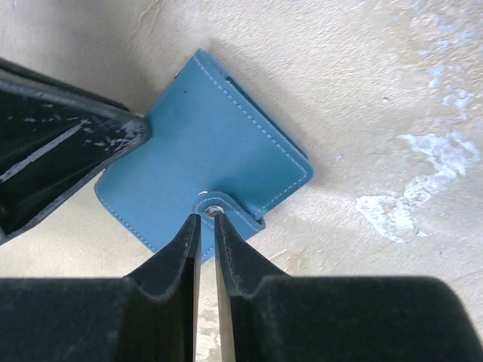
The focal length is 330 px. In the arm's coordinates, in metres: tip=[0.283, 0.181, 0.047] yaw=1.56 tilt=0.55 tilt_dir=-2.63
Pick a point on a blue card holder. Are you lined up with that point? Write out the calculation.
Blue card holder: at (219, 158)
Where the gripper would land: (216, 204)
Error right in the image ≈ 0.000 m
Error up in the image ≈ 0.022 m
Image right, in the arm's axes = (cos(yaw), sin(yaw)) = (cos(1.56), sin(1.56)) = (0.011, 1.000)
Image up, in the arm's axes = (-sin(yaw), cos(yaw)) = (-1.000, 0.011)
Move = error right × image right + error up × image up = 0.000 × (0.011, 1.000) + 0.022 × (-1.000, 0.011) = (-0.022, 0.000) m
Goal = tip + move = (0.283, 0.181) + (-0.022, 0.000) = (0.261, 0.181) m
Length of the move = √((-0.022)² + 0.000²) = 0.022 m
Lined up (within 0.02 m)? 0.022 ≥ 0.02, so no
